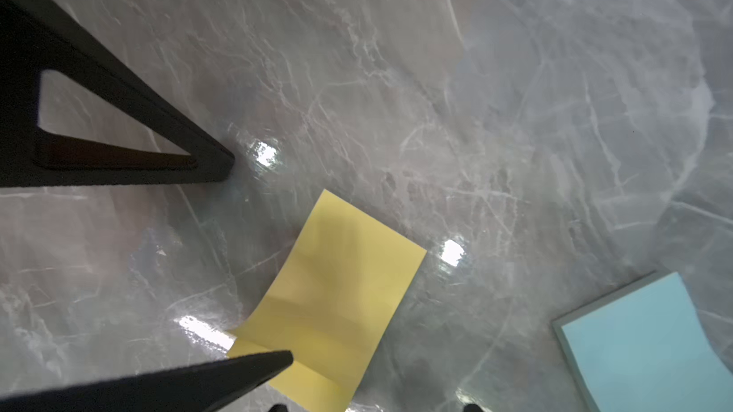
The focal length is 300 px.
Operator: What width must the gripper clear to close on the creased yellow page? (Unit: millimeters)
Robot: 51
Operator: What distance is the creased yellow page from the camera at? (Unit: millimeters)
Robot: 129
